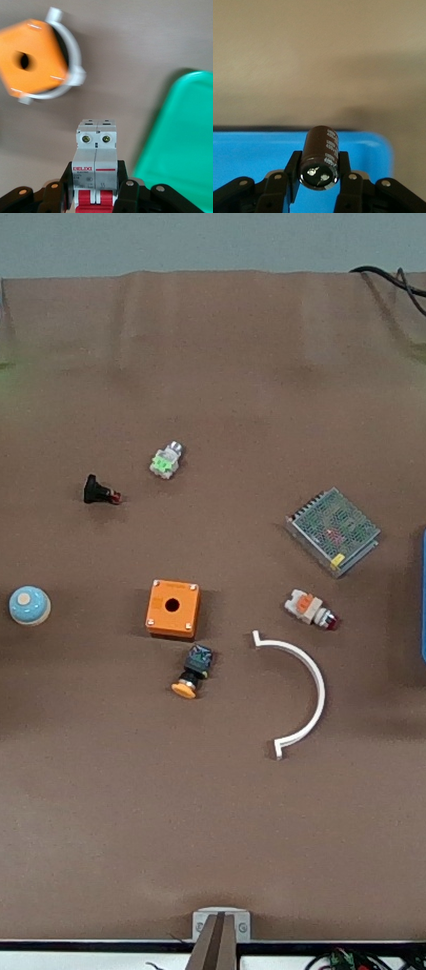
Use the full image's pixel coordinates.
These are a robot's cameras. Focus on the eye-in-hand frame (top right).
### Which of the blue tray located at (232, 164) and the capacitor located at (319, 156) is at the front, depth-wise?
The capacitor.

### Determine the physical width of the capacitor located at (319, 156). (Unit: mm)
26 millimetres.

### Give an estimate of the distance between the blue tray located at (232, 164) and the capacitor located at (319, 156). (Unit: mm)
205 millimetres.

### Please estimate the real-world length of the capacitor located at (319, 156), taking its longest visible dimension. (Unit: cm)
5.0 centimetres.

